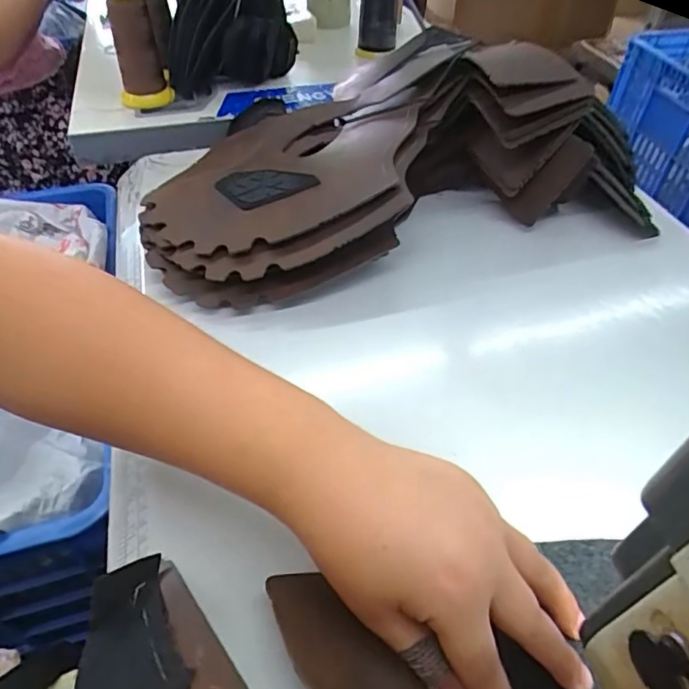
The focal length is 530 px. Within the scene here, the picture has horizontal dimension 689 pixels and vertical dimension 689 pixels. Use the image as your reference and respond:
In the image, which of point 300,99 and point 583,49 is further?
point 583,49

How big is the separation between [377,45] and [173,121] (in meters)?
0.344

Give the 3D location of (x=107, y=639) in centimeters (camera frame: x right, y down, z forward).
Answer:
(-11.3, 14.0, 25.4)

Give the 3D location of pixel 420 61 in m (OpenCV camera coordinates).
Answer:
(0.075, -0.280, 0.528)

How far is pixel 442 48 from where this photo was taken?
1.785 feet

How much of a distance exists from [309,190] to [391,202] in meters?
0.068

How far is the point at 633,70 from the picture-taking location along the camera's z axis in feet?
3.615

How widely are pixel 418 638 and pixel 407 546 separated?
4.7cm

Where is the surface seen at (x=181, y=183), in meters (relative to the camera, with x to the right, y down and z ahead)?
(-0.142, -0.140, 0.462)

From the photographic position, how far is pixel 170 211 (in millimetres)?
431

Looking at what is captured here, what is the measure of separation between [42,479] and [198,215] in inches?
10.95

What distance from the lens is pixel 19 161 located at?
35.58 inches

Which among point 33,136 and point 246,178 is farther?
point 33,136

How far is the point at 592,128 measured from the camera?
46.0cm

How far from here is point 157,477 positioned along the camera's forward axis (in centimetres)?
31.5

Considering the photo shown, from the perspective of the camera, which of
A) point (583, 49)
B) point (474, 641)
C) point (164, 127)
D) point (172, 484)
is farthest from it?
point (583, 49)

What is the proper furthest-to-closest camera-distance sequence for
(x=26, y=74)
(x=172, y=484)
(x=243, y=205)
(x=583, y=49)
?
(x=583, y=49)
(x=26, y=74)
(x=243, y=205)
(x=172, y=484)

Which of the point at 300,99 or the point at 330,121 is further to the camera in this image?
the point at 300,99

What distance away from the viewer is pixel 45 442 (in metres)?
0.516

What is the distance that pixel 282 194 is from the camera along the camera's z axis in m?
0.425

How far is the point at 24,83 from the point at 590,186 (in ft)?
3.008

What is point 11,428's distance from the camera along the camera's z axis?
19.08 inches

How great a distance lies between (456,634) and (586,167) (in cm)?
39.3
